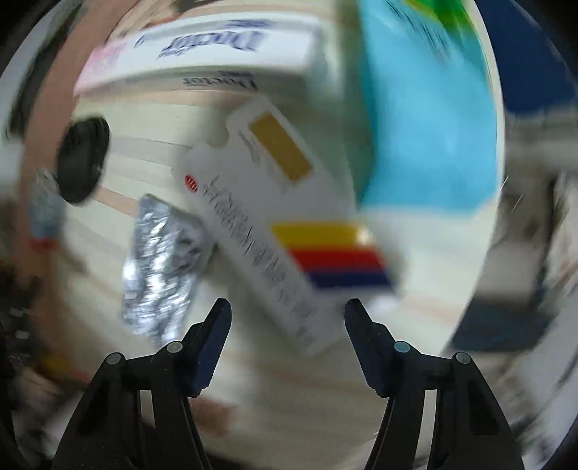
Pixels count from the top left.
Between point 463,232 and point 266,431, which is at greater depth?
A) point 463,232
B) point 266,431
Answer:
B
Looking at this photo, what's the depth of point 400,344?
A) 6.2 inches
B) 2.7 inches
C) 4.1 inches
D) 9.4 inches
Answer:
B
Along the viewing direction, how far away is point 124,238?
A) 4.9 inches
B) 3.1 inches
Answer:
A
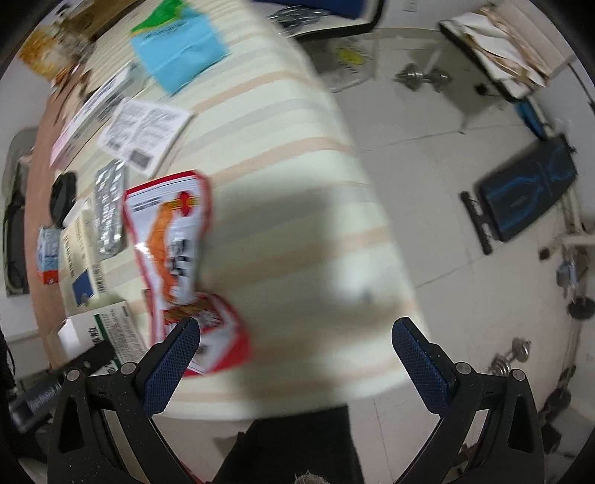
Looking at this photo, what's the depth of point 311,301?
A) 6.3 inches
B) 9.3 inches
Answer:
A
Along the viewing direction, how far away is point 272,142?
A) 6.4 inches
B) 10.1 inches
Answer:
A
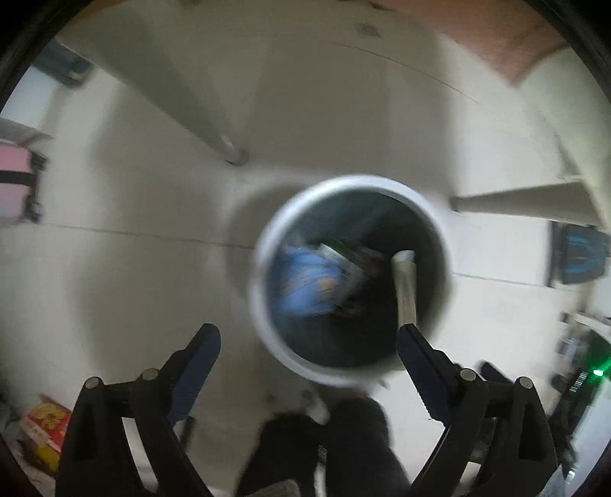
Looking at this photo, what's the depth of point 133,335?
A) 19.6 inches
B) 83.9 inches
C) 31.8 inches
D) 51.6 inches
Answer:
A
Along the viewing direction, how far away is point 488,312?
A) 21.9 inches
B) 10.6 inches
Answer:
A
